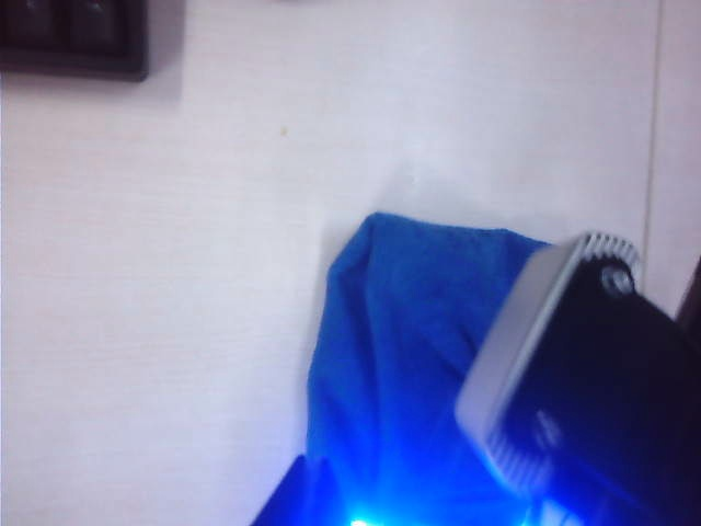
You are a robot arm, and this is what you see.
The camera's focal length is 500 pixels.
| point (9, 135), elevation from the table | 0 centimetres |
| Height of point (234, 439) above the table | 0 centimetres |
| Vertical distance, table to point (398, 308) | 2 centimetres |
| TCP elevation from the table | 14 centimetres |
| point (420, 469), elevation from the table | 2 centimetres |
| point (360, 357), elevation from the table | 2 centimetres |
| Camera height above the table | 23 centimetres |
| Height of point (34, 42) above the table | 3 centimetres |
